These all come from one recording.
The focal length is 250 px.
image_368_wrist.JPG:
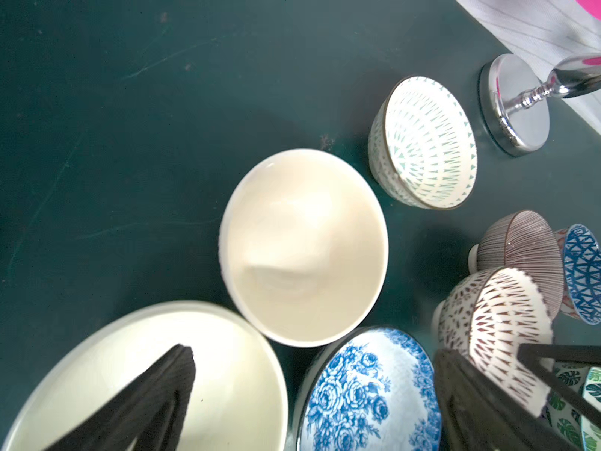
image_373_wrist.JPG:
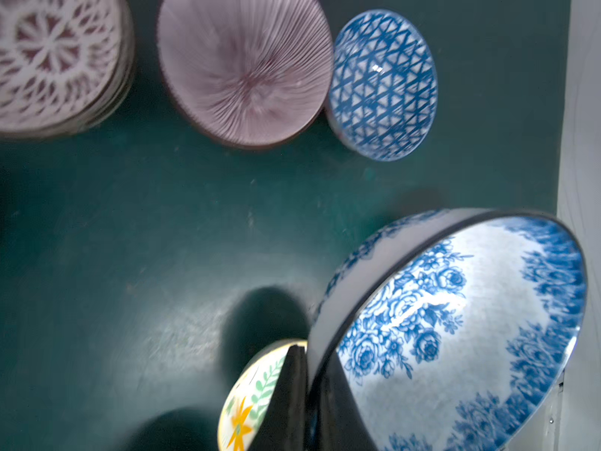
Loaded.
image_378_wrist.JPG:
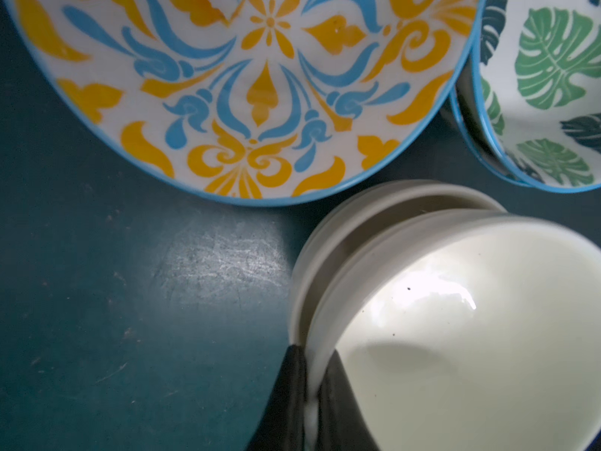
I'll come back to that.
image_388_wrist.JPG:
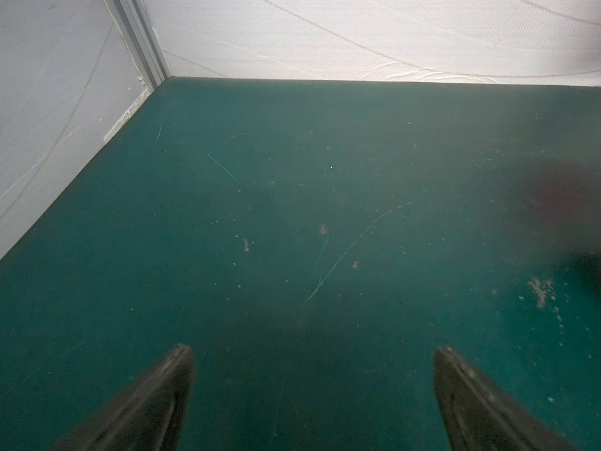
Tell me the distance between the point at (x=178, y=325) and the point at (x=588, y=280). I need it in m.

0.284

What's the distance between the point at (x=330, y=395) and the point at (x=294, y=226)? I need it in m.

0.114

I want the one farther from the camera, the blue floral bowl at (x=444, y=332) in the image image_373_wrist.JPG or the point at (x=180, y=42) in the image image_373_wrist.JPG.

point at (x=180, y=42) in the image image_373_wrist.JPG

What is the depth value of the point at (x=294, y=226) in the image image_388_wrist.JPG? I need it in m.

0.211

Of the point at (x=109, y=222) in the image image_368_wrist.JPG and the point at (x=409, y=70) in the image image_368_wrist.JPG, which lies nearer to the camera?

point at (x=109, y=222) in the image image_368_wrist.JPG

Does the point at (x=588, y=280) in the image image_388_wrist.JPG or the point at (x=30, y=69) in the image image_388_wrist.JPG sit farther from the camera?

point at (x=30, y=69) in the image image_388_wrist.JPG

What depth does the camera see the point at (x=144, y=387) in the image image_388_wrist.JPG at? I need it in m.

0.076

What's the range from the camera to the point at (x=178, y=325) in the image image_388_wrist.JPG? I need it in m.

0.170

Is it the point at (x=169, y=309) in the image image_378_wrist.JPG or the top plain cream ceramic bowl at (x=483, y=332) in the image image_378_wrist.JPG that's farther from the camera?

point at (x=169, y=309) in the image image_378_wrist.JPG

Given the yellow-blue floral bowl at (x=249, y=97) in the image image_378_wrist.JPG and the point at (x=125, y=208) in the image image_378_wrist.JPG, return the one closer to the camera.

yellow-blue floral bowl at (x=249, y=97) in the image image_378_wrist.JPG

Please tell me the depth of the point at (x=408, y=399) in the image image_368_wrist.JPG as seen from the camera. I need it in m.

0.204

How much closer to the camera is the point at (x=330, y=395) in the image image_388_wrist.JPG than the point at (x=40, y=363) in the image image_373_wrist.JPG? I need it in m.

0.073

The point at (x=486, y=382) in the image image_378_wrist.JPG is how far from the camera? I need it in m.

0.118

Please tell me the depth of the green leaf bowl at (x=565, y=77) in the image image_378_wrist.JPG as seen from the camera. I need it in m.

0.131

